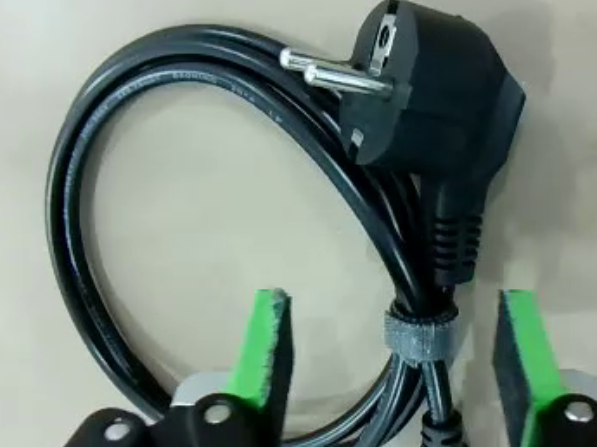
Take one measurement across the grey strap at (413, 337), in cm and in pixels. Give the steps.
Actual span: about 1.8 cm
Opposite edges: (385, 336), (454, 340)
Span in pixels = sqrt((454 - 385)^2 + (340 - 336)^2) = 69 px
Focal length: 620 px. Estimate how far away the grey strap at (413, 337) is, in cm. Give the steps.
Depth = focal length * actual span / span in pixels = 620 * 1.8 / 69 = 16.2 cm
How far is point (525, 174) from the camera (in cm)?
15.4
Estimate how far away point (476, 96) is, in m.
0.127
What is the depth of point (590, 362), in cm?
16.4
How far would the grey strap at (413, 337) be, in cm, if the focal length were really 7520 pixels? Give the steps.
Depth = focal length * actual span / span in pixels = 7520 * 1.8 / 69 = 196.2 cm
